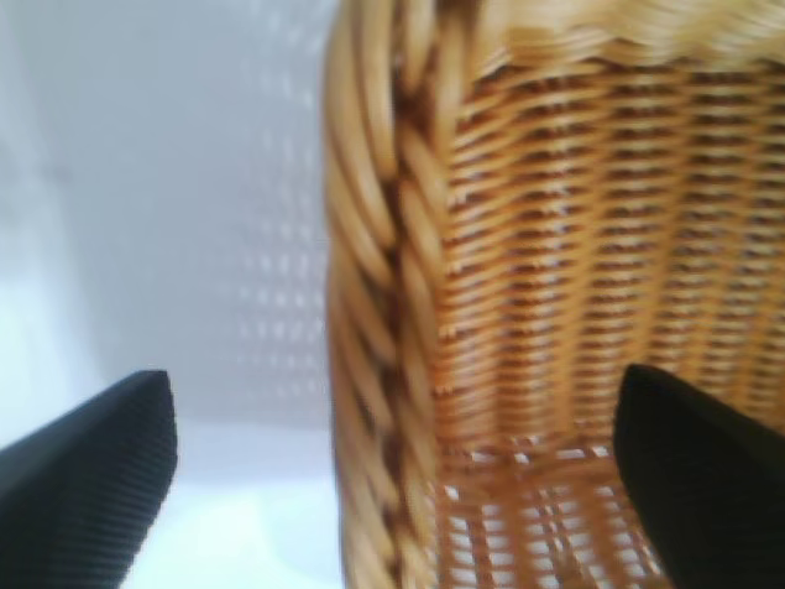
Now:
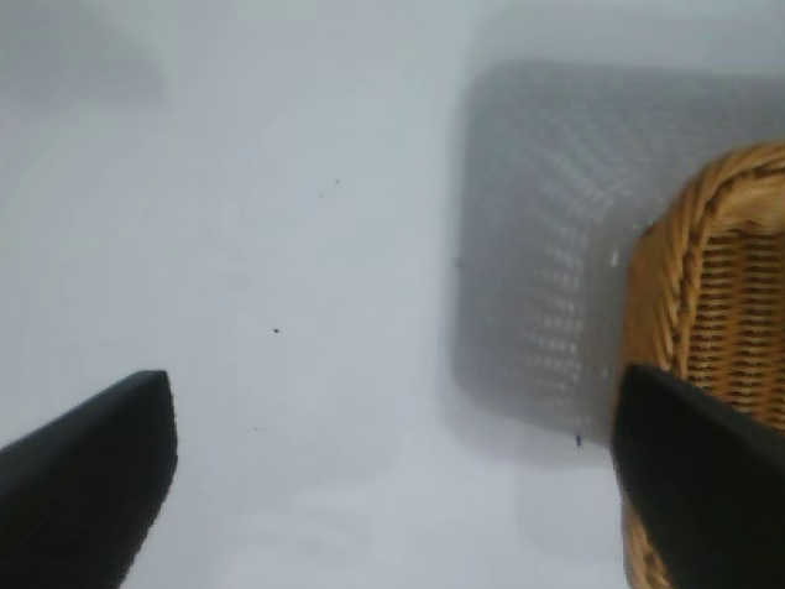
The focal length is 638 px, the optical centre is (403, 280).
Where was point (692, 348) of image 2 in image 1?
[517, 283]
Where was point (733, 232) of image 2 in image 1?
[586, 58]
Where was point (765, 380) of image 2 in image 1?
[639, 322]
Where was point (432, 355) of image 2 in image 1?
[38, 340]
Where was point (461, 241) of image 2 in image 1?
[31, 111]
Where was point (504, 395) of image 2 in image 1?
[204, 386]
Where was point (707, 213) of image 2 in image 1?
[460, 13]
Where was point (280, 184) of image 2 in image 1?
out of view
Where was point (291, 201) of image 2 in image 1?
out of view
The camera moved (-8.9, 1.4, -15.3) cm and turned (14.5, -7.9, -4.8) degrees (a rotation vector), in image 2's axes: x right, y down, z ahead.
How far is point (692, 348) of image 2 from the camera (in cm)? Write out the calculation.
Match in image 1: (517, 283)
Lens distortion: small
Without the rotation = (517, 283) rotated by (-14.5, 7.9, 4.8) degrees = (609, 466)
Shift in y = 466 - 348 = 118 px
Pixels from centre = 466 - 280 = 186 px
Depth = (focal length * move down - pixels from centre * move ahead) / shift = (638 * 1.4 - 186 * (-15.3)) / 118 = (893.2 - (-2845.8)) / 118 = 3739 / 118 = 31.7 cm
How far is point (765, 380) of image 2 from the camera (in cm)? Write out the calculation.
Match in image 1: (639, 322)
Lens distortion: small
Without the rotation = (639, 322) rotated by (-14.5, 7.9, 4.8) degrees = (750, 526)
Shift in y = 526 - 380 = 146 px
Pixels from centre = 526 - 280 = 246 px
Depth = (focal length * move down - pixels from centre * move ahead) / shift = (638 * 1.4 - 246 * (-15.3)) / 146 = (893.2 - (-3763.8)) / 146 = 4657 / 146 = 31.9 cm
